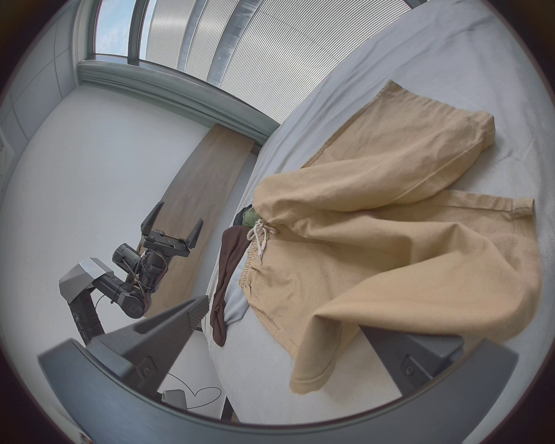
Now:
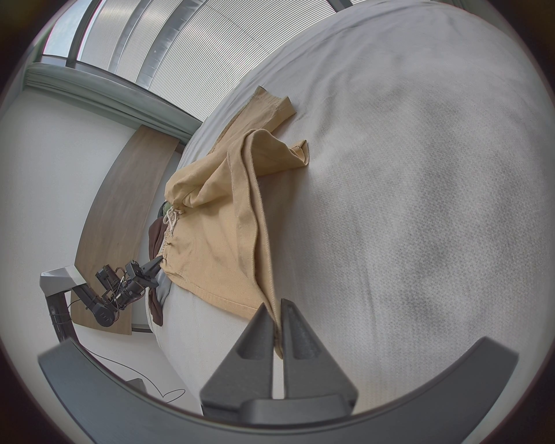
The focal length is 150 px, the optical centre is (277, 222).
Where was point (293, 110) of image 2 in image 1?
[493, 138]
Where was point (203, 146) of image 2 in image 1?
[295, 149]
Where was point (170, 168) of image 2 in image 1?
[246, 169]
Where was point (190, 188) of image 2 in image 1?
[307, 211]
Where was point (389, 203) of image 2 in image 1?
out of view
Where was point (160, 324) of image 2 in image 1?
[221, 345]
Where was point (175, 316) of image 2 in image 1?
[249, 355]
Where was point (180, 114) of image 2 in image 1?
[257, 114]
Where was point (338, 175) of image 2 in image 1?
out of view
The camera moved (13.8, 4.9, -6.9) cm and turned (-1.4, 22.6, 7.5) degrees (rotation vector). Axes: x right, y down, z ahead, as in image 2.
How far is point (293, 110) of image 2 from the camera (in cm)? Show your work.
In image 1: (493, 138)
Lens distortion: too large to triangulate
Depth ≈ 17.6 cm
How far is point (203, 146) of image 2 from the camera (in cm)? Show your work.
In image 1: (295, 149)
Lens distortion: too large to triangulate
Depth ≈ 52.2 cm
